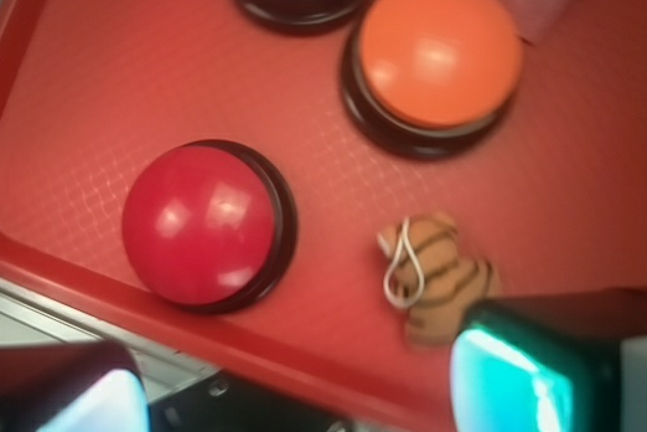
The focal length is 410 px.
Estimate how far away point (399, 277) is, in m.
0.18
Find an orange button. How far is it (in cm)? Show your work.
Pixel: (439, 44)
Edges: (360, 52), (521, 52)
Apparent span = 521 - 360 = 161 px
Physical span ≈ 7.0 cm
Depth = focal length * physical span / apparent span = 410 * 7.0 / 161 = 17.8 cm
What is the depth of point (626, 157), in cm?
19.9
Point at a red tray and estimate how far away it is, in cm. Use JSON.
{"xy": [119, 57], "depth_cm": 22.4}
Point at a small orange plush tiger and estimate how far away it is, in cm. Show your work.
Pixel: (431, 283)
Edges: (389, 300), (469, 259)
Apparent span = sqrt((469 - 389)^2 + (300 - 259)^2) = 90 px
Physical span ≈ 3.8 cm
Depth = focal length * physical span / apparent span = 410 * 3.8 / 90 = 17.3 cm
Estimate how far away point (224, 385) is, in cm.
19.2
